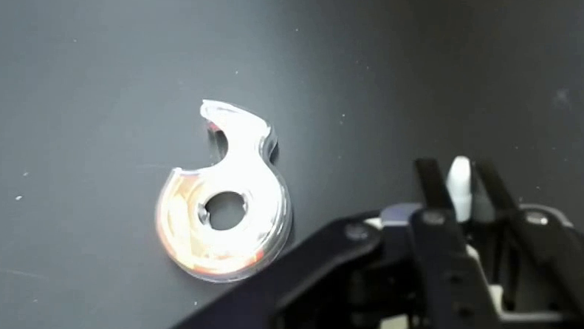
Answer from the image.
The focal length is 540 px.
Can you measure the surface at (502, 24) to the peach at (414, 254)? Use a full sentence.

No peach in view, so I can't say.

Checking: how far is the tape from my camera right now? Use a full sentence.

Looking through the camera, the tape is about 28.6 cm away.

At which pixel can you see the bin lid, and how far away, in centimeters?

No bin lid in view, so I can't say.

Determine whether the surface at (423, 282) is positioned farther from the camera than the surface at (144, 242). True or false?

False

